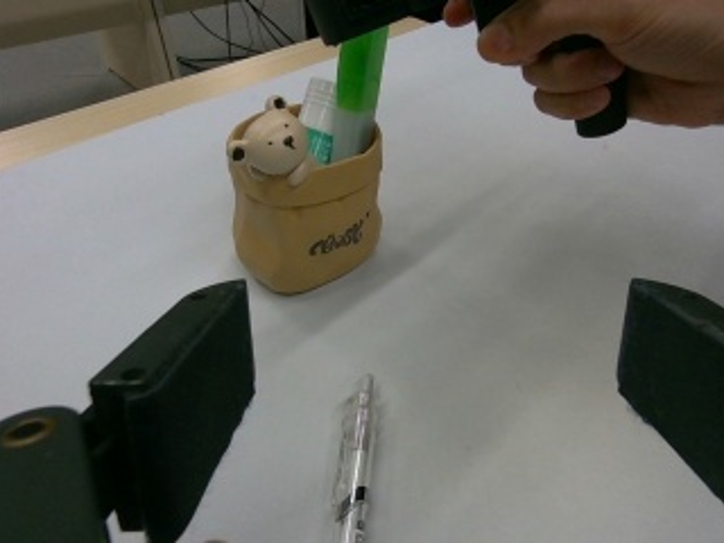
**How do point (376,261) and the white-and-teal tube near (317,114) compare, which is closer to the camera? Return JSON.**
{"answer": "white-and-teal tube near (317,114)"}

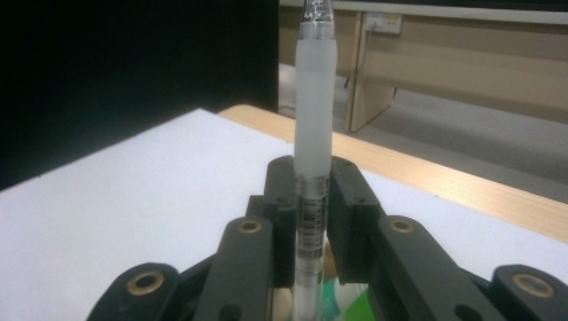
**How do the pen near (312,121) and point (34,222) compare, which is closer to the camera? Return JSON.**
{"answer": "pen near (312,121)"}

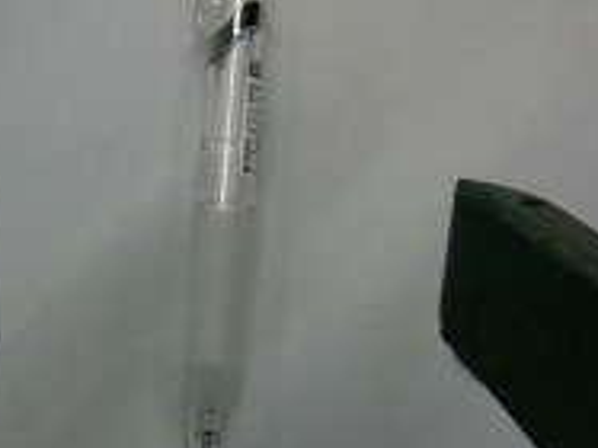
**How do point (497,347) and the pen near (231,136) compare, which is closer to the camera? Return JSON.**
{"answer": "point (497,347)"}

